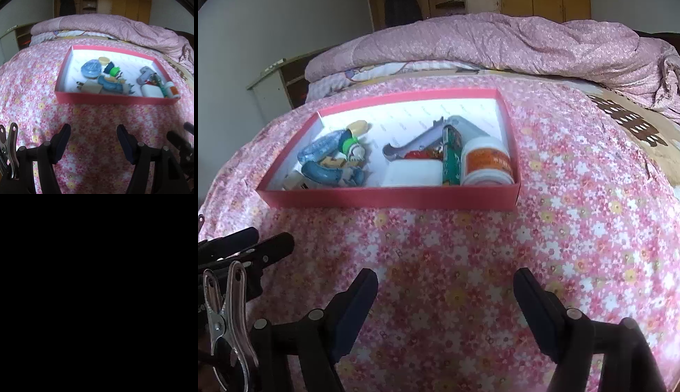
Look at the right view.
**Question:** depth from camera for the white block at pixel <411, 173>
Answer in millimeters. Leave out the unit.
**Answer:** 178

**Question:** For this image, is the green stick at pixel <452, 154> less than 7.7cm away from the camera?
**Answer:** no

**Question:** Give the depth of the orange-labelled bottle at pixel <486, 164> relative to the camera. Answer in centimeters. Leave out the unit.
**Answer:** 14.4

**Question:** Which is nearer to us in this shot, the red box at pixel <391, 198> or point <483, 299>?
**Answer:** point <483, 299>

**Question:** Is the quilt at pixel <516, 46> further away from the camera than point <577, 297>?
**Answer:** yes

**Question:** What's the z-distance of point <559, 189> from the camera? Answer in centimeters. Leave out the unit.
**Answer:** 17.1

